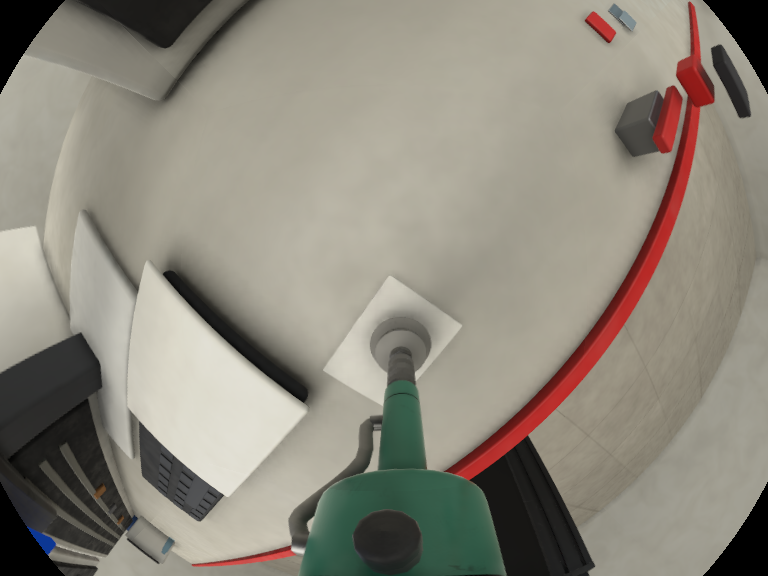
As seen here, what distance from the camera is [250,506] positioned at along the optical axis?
11.17 inches

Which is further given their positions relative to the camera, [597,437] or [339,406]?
[597,437]

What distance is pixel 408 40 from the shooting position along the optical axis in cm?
14.5

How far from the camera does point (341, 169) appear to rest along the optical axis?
174 millimetres

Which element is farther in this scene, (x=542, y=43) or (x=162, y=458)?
(x=162, y=458)

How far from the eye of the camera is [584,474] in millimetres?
1235

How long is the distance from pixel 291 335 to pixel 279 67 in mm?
237

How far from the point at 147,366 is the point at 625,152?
54.2 centimetres

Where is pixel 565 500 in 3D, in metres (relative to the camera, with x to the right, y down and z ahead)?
(1.597, 1.869, 1.319)

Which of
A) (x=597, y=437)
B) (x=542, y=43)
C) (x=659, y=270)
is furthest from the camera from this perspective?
(x=597, y=437)

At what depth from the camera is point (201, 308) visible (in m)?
0.185

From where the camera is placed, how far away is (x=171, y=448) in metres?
0.217

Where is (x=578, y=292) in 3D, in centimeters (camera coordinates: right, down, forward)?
(17.2, 0.4, 18.5)

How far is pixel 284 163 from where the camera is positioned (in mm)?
174

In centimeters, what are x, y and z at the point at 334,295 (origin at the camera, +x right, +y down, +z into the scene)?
(-3.8, 0.6, 19.5)

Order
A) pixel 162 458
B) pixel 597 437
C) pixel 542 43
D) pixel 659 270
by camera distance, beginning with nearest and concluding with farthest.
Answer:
pixel 542 43 → pixel 162 458 → pixel 659 270 → pixel 597 437

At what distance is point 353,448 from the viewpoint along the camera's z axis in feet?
0.754

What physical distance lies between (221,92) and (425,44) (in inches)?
7.39

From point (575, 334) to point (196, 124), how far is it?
0.410 meters

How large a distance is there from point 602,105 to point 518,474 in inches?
28.14

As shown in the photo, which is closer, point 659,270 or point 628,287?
point 628,287

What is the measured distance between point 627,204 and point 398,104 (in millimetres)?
233

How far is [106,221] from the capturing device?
0.190 metres
